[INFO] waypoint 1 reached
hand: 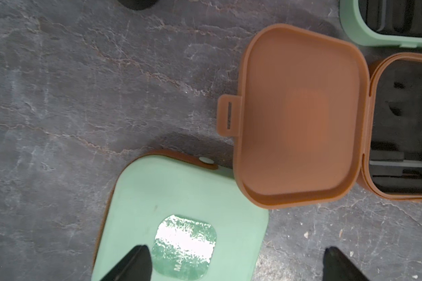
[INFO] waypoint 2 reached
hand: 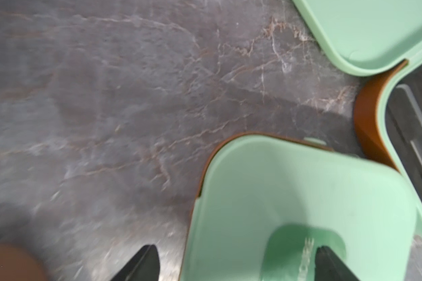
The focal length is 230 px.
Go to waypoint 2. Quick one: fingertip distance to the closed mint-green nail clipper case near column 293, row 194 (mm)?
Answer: 37
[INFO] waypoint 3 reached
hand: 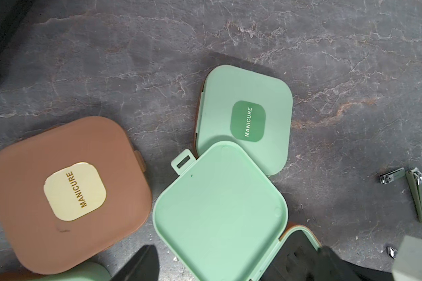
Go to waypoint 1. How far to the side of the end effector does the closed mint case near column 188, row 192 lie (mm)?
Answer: left: 30
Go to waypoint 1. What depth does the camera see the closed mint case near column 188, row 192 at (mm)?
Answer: 150
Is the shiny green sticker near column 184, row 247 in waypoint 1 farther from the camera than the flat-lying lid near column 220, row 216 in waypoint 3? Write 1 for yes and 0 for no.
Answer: 0
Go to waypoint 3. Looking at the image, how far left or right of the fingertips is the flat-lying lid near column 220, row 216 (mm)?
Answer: left: 12
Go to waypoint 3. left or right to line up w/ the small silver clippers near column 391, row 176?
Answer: right
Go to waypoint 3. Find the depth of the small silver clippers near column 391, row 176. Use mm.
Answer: 338
